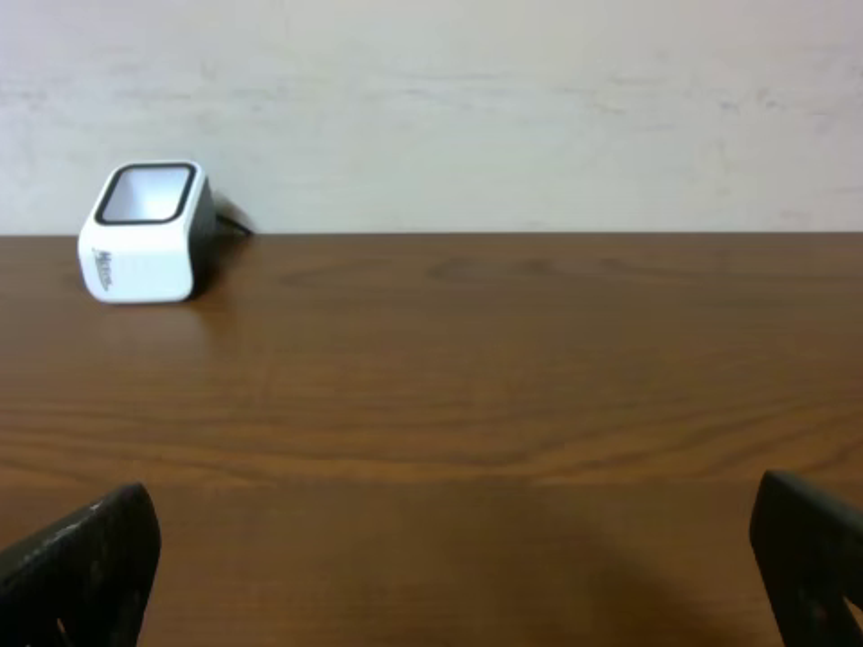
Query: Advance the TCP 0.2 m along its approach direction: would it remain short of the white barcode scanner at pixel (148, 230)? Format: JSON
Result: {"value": true}
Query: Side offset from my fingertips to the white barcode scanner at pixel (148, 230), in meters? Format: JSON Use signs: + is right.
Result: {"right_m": -0.237}
